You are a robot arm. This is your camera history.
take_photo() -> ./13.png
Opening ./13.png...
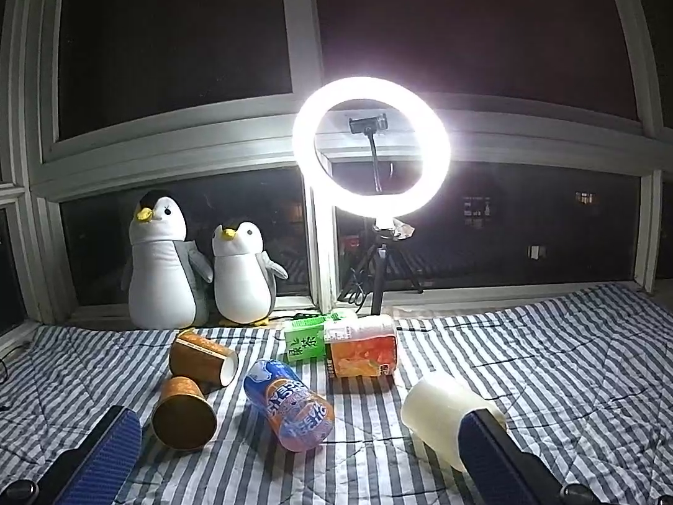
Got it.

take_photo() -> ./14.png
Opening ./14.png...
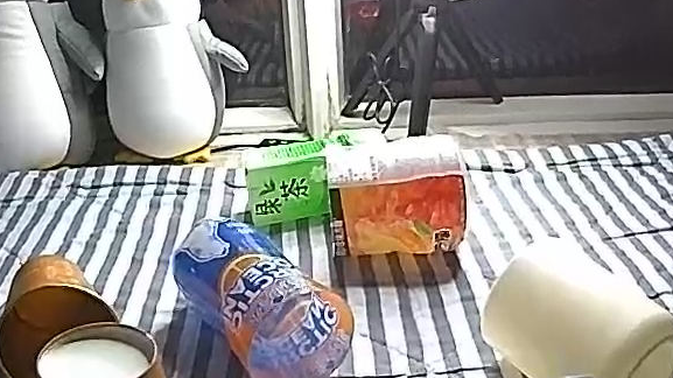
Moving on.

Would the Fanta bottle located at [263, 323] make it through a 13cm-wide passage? yes
